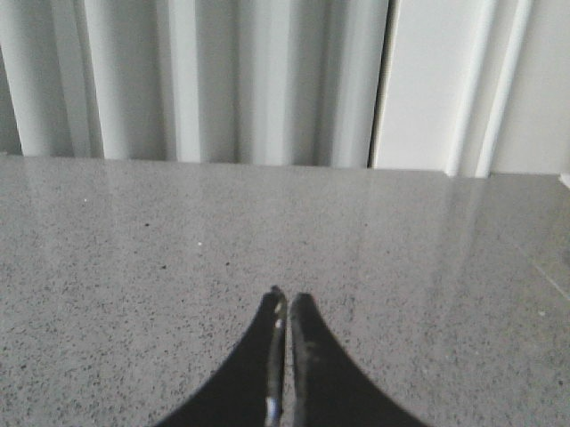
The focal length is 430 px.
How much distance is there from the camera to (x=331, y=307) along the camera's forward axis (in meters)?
0.379

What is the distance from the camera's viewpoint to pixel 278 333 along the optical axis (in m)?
0.090

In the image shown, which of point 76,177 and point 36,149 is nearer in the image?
point 76,177

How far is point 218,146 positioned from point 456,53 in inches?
15.01

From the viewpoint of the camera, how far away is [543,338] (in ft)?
1.175

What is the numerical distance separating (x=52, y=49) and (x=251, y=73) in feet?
0.950

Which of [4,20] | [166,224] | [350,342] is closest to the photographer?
[350,342]

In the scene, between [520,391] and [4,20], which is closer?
[520,391]

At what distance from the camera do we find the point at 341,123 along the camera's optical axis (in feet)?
2.265

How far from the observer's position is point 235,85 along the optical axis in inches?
26.51

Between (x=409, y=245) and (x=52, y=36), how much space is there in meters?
0.571

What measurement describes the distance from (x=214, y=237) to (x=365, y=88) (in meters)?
0.341

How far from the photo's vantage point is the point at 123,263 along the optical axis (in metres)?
0.423

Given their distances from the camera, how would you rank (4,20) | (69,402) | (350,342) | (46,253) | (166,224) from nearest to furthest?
(69,402), (350,342), (46,253), (166,224), (4,20)

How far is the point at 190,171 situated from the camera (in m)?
0.660

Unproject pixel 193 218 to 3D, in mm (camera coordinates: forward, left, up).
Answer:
(520, 113, -17)

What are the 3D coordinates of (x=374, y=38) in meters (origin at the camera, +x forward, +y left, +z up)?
(0.631, -0.124, 0.238)

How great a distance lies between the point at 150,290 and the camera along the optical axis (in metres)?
0.388

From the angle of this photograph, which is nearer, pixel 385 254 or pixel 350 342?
pixel 350 342

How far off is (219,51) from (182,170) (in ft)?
0.604

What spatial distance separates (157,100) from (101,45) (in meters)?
0.105

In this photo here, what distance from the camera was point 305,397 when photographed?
7.1 centimetres

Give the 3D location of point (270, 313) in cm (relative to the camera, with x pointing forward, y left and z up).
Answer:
(9.8, 0.4, -2.5)
